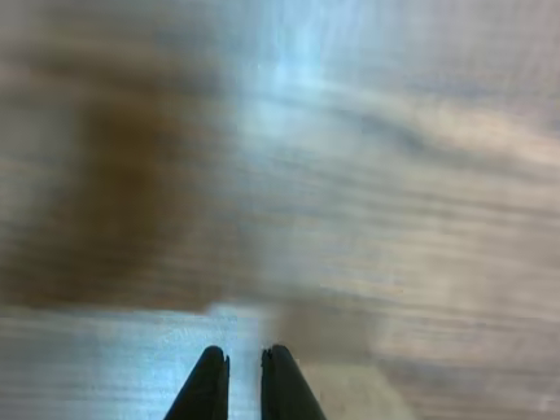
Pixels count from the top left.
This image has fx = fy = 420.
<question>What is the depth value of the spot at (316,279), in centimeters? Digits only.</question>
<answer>11.3</answer>
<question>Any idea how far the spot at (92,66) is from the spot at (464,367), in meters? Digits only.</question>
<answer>0.132</answer>
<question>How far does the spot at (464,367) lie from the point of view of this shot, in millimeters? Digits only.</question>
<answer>132</answer>
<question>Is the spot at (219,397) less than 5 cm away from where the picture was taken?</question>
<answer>No.</answer>
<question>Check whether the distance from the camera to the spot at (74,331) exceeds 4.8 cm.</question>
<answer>Yes.</answer>
